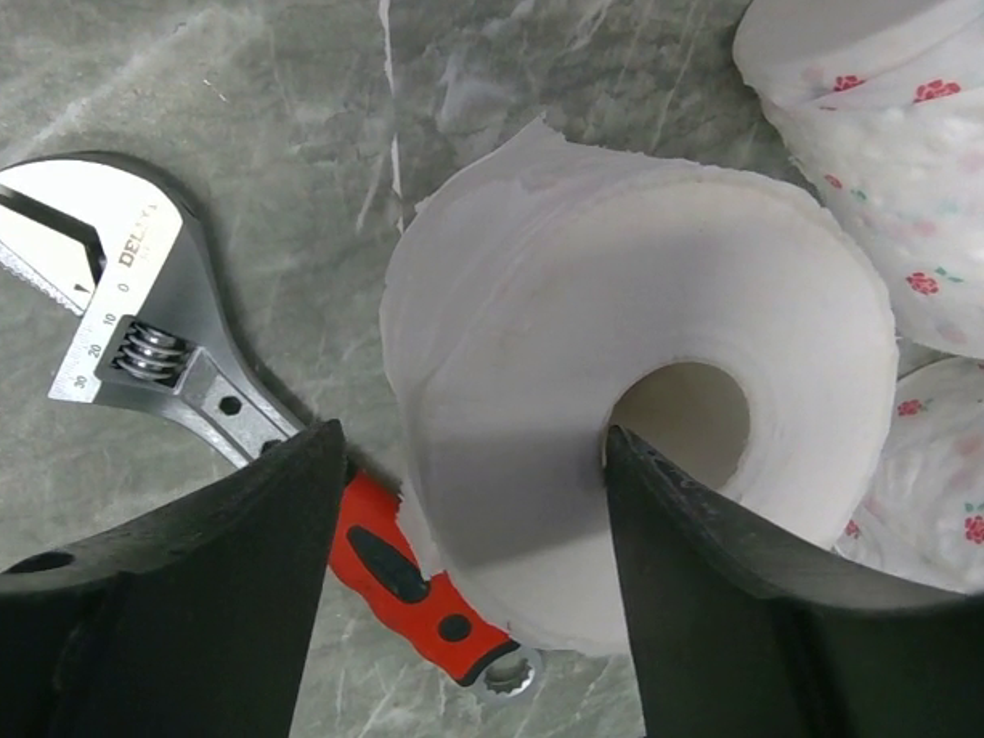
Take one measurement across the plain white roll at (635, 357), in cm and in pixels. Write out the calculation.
True span: about 10.8 cm
Opposite edges: (568, 646), (681, 162)
Span in the image = sqrt((681 - 568)^2 + (646 - 162)^2) = 497 px
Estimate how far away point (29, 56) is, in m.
0.179
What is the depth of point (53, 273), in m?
0.184
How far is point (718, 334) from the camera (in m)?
0.141
